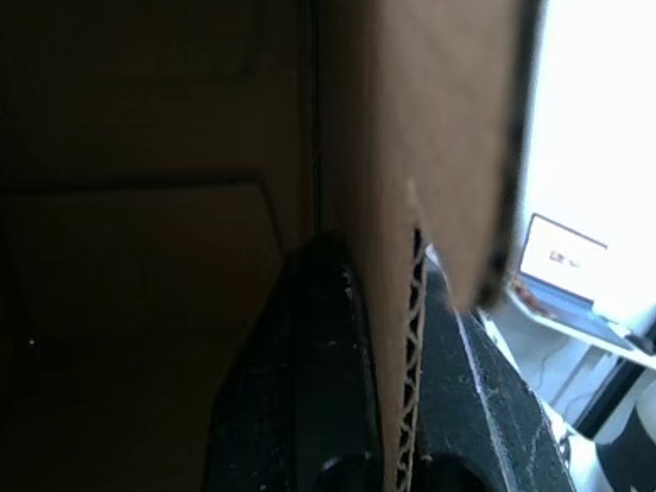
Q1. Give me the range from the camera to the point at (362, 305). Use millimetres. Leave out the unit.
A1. 77

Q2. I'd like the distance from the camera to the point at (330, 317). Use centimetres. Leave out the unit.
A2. 7.4

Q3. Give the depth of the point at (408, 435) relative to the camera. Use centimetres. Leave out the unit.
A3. 6.3

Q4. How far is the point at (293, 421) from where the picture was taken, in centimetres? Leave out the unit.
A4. 6.5

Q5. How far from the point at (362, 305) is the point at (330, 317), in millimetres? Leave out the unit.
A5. 5

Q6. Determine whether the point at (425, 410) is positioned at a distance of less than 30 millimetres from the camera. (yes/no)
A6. No

